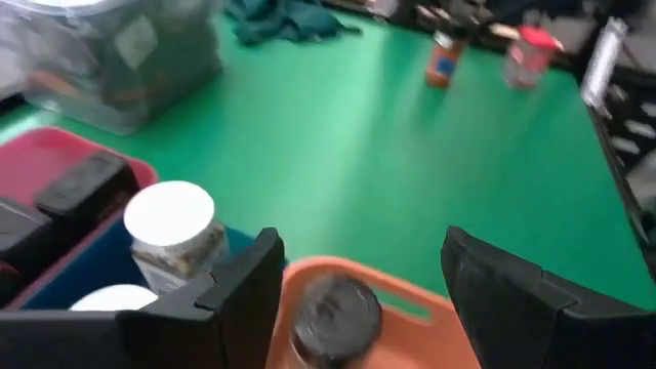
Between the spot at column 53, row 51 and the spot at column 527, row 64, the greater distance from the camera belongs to the spot at column 527, row 64.
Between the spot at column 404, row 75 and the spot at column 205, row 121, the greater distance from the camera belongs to the spot at column 404, row 75.
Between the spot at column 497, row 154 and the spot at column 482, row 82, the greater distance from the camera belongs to the spot at column 482, row 82.
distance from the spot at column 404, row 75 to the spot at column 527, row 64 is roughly 205 mm
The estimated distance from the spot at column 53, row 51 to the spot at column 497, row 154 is 515 mm.
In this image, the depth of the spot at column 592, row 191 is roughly 421 mm.
